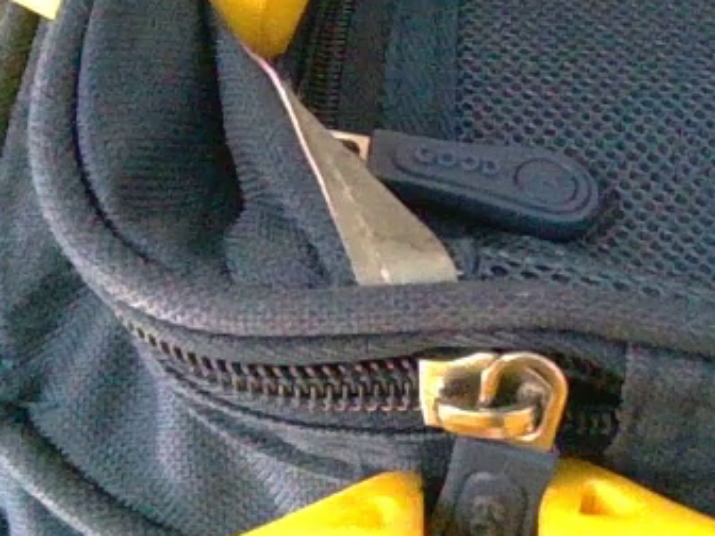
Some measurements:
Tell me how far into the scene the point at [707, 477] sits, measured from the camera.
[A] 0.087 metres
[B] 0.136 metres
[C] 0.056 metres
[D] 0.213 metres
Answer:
A
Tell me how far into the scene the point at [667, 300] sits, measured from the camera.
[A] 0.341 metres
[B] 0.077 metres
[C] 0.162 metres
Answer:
B
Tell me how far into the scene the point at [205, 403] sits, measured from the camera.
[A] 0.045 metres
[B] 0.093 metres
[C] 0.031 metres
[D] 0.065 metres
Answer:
B
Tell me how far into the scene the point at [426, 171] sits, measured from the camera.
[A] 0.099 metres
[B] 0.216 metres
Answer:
A
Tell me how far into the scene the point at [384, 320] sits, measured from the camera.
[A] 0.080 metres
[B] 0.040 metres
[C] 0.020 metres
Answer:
A
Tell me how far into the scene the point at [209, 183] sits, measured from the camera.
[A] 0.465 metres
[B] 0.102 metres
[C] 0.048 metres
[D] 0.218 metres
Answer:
B
